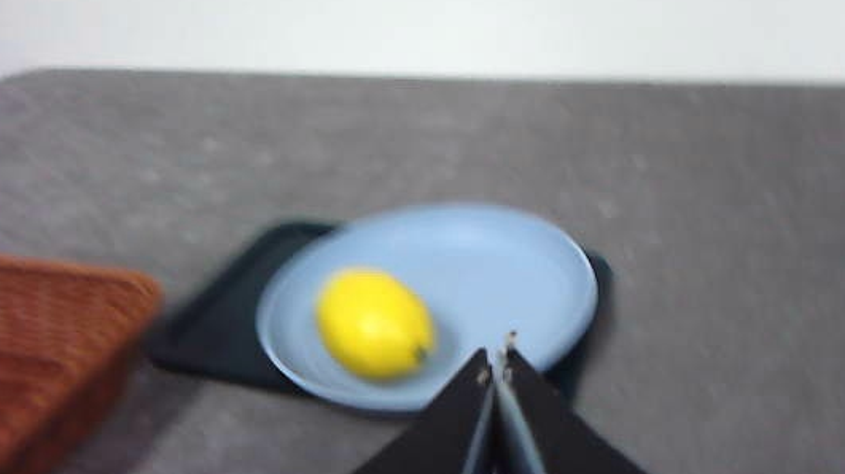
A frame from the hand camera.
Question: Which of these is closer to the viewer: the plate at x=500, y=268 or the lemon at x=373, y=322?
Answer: The lemon, by the look of it.

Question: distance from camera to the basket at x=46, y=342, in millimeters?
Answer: 445 millimeters or so.

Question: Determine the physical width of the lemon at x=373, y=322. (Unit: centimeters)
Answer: 7.0 centimeters or so.

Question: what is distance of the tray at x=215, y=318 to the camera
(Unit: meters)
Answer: It's 0.473 meters away.

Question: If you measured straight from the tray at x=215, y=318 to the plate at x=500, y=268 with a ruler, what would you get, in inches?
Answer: Around 7.5 inches, point to point.

